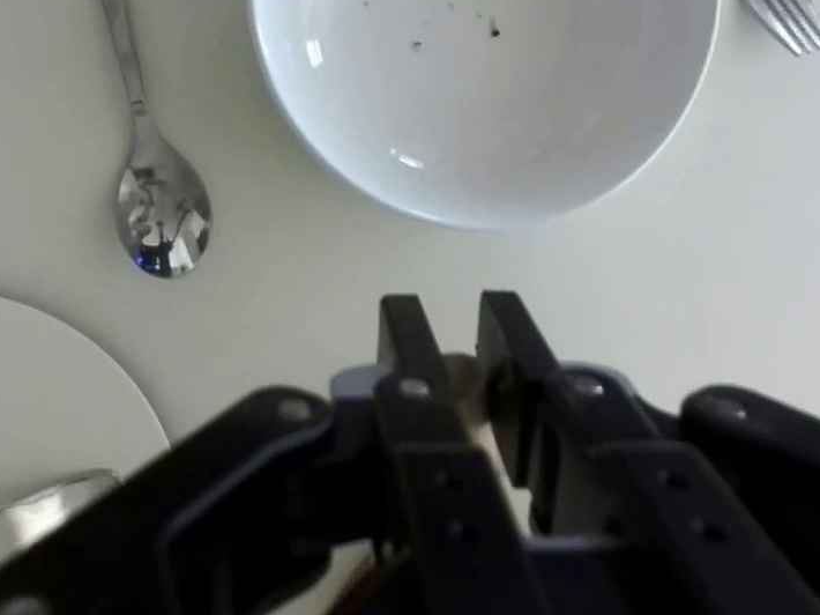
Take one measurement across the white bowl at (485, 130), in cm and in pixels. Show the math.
Physical size ≈ 17.6 cm
Edge pixels: (255, 33), (714, 33)
Apparent size = 714 − 255 = 459 px
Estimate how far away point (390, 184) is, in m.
0.331
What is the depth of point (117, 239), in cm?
36.4
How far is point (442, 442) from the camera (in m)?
0.109
